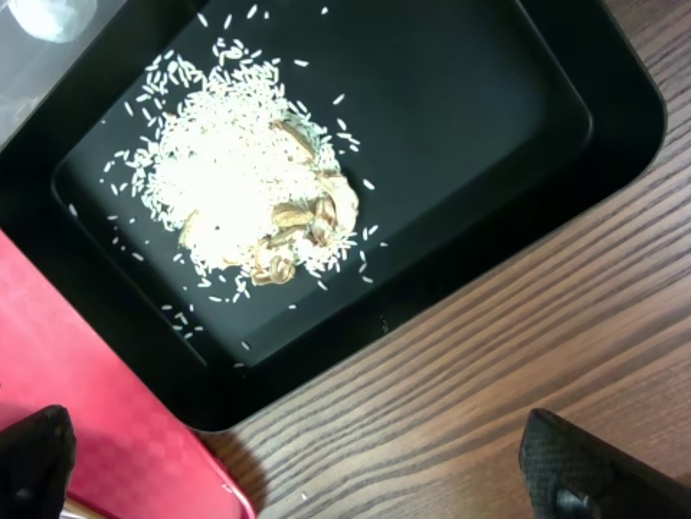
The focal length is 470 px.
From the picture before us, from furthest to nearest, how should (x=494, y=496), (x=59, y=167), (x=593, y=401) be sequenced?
(x=494, y=496) → (x=593, y=401) → (x=59, y=167)

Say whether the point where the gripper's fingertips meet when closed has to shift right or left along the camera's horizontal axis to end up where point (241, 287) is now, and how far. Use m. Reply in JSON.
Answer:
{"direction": "left", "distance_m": 0.051}

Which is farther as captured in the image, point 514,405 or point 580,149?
point 514,405

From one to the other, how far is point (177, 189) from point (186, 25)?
0.270 feet

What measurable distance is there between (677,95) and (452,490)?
24.8cm

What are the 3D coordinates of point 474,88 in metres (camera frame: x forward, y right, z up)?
(0.225, 0.059, 0.080)

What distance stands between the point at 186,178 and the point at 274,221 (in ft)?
0.176

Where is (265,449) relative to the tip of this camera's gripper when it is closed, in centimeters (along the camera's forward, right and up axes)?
(21.4, -4.4, -9.2)

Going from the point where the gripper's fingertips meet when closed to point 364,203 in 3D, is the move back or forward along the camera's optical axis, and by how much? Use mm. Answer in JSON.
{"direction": "forward", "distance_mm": 152}

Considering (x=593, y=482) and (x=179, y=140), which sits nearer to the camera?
(x=593, y=482)

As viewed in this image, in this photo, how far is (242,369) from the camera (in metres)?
0.285

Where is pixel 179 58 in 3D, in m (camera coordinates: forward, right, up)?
(0.227, -0.084, 0.101)

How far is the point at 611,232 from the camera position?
0.802 ft

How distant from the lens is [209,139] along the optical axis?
23.7 cm

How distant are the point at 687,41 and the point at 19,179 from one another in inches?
12.80

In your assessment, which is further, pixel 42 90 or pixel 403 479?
pixel 403 479

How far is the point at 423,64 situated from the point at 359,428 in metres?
0.213

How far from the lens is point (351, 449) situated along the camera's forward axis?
30.2cm

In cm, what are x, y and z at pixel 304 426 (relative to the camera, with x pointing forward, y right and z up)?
(29.9, -2.7, -10.7)

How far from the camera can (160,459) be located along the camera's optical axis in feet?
1.034

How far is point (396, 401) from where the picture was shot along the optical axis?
287 mm

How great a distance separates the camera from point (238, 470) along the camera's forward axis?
1.038 feet

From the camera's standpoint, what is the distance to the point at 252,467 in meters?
0.314

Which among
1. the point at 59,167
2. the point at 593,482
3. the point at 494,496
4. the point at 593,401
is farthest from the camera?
the point at 494,496

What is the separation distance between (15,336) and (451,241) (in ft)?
0.942

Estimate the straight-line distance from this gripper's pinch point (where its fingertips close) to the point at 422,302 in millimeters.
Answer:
143

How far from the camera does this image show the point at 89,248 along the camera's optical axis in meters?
0.261
